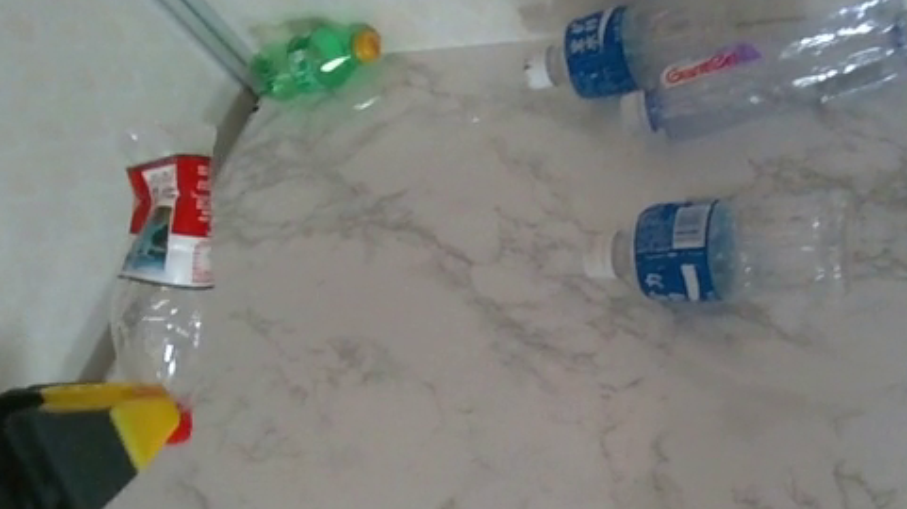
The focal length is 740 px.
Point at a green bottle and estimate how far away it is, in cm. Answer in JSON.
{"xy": [313, 63], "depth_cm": 78.2}
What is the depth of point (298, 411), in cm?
63.4
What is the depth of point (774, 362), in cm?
45.0
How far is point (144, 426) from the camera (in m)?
0.37
